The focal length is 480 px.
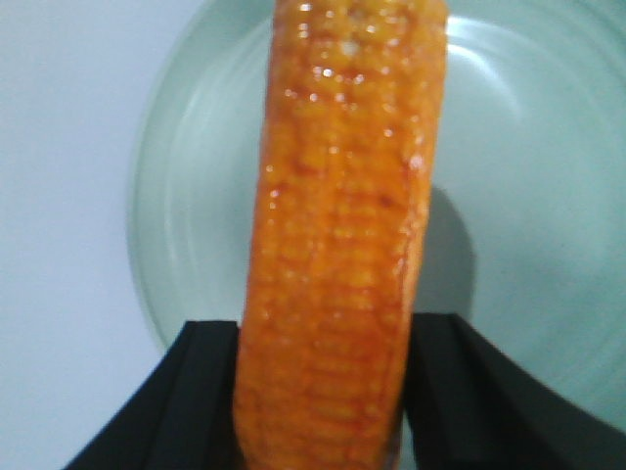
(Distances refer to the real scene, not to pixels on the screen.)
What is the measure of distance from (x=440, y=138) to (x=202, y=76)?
0.307 ft

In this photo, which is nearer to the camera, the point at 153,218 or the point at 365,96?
the point at 365,96

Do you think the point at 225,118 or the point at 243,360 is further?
the point at 225,118

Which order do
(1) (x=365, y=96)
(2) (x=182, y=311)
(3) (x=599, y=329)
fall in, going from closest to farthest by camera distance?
(1) (x=365, y=96)
(3) (x=599, y=329)
(2) (x=182, y=311)

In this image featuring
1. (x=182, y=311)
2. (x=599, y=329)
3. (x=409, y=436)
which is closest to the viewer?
(x=409, y=436)

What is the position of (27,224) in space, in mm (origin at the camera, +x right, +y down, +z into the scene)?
(-139, 1, 240)

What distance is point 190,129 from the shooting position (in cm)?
19.3

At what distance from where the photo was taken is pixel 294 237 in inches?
3.61

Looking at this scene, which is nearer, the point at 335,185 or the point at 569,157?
the point at 335,185

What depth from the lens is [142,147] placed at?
0.605 feet

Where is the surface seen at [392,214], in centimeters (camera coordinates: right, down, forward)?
(1.6, -0.2, 9.2)

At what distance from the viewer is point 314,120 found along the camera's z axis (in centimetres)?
9.0

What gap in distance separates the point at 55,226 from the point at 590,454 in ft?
0.770

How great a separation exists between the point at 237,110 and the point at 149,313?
86 millimetres

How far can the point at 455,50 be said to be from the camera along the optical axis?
0.565 feet

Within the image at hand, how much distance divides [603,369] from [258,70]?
0.157 metres

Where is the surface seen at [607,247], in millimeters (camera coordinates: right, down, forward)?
(94, 7, 153)

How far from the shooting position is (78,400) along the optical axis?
22.6cm

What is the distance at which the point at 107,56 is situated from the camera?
0.756 ft

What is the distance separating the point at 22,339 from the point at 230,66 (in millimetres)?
168

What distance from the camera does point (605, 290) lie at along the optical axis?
0.152 meters

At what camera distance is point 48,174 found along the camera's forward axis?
23.7 centimetres
